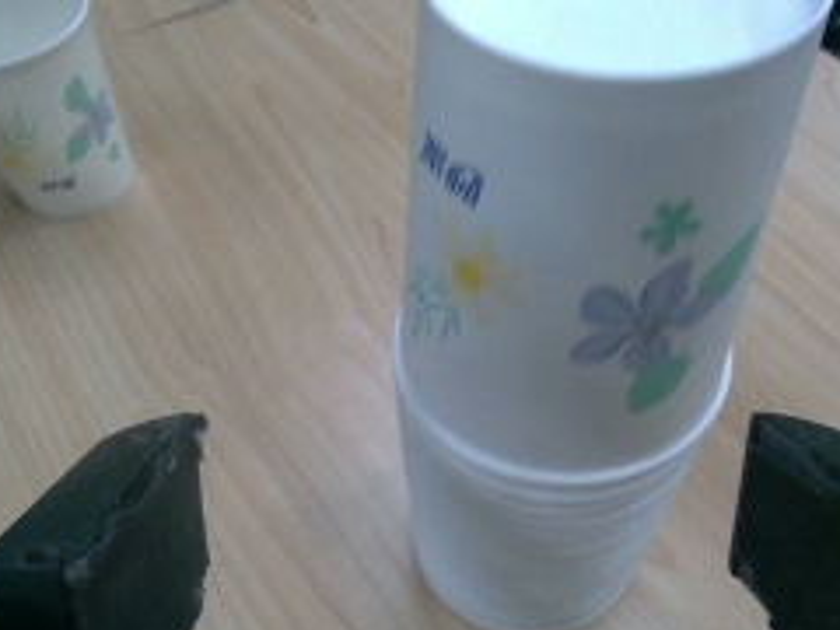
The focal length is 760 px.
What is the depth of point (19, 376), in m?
0.298
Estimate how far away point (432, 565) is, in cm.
22.5
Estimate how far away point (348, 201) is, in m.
0.339
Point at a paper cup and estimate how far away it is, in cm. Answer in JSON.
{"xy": [607, 110], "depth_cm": 9.1}
